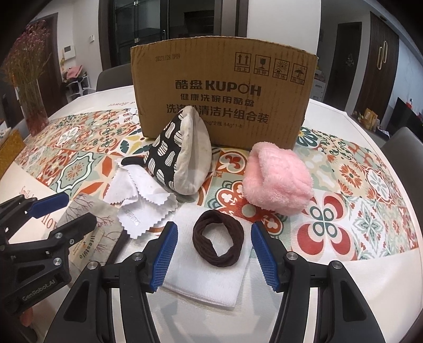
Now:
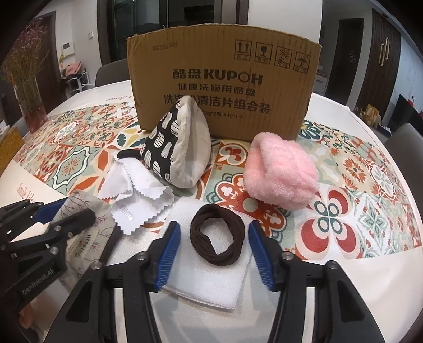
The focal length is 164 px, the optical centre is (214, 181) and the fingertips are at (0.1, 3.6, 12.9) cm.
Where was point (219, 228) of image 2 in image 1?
[220, 232]
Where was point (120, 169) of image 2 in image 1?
[125, 176]
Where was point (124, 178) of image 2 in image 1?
[129, 184]
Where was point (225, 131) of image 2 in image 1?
[225, 140]
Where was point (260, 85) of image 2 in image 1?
[258, 96]
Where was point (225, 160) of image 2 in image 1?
[225, 168]
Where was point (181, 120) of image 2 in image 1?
[184, 130]
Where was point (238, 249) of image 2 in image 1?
[237, 251]
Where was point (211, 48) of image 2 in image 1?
[212, 60]
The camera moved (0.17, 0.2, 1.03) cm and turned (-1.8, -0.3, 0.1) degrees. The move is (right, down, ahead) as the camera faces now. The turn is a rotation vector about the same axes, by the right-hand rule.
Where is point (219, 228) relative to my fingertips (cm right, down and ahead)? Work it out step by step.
Same point in image 1: (220, 232)
Lens distortion: small
Corrected for the turn = (220, 232) rotated by (1.8, 0.3, -0.1) degrees = (221, 226)
Disparity in x = 221 - 219 = 2 px, too small to triangulate
Depth by eye ≈ 13.5 cm
Right of the camera ≈ 0.5 cm
Down from the camera ≈ 4.0 cm
From the fingertips = (right, down, depth) - fingertips = (0.5, 4.0, 13.5) - (0.1, 3.6, 12.9) = (0.4, 0.4, 0.6) cm
If I closed now, would that point be between the fingertips? yes
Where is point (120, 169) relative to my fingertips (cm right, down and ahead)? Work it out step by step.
Same point in image 1: (125, 176)
Lens distortion: too large to triangulate
Depth by eye ≈ 16.3 cm
Right of the camera ≈ -10.5 cm
Down from the camera ≈ -1.4 cm
From the fingertips = (right, down, depth) - fingertips = (-10.5, -1.4, 16.3) - (0.1, 3.6, 12.9) = (-10.6, -5.0, 3.4) cm
If I closed now, would that point be between the fingertips? no
